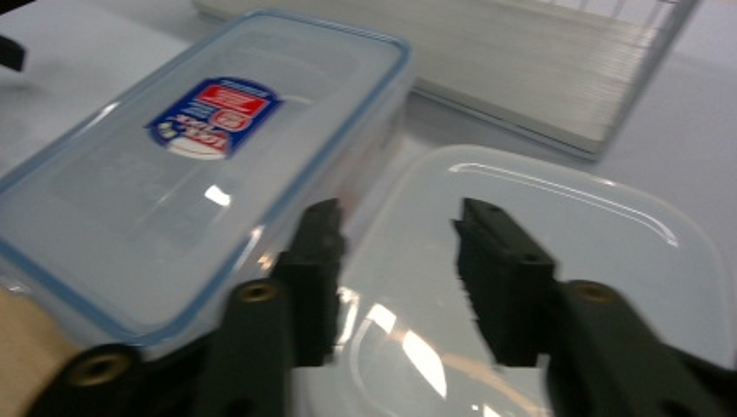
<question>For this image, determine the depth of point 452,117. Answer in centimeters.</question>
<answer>Somewhere near 26.9 cm.</answer>
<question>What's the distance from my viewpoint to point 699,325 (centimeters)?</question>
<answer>Depth: 17.3 cm.</answer>
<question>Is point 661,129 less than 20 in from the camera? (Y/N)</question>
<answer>Y</answer>
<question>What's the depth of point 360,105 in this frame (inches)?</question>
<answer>About 7.1 in from the camera.</answer>
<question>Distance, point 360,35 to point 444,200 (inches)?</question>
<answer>Around 4.2 in, point to point.</answer>
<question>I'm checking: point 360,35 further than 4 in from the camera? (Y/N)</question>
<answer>Y</answer>
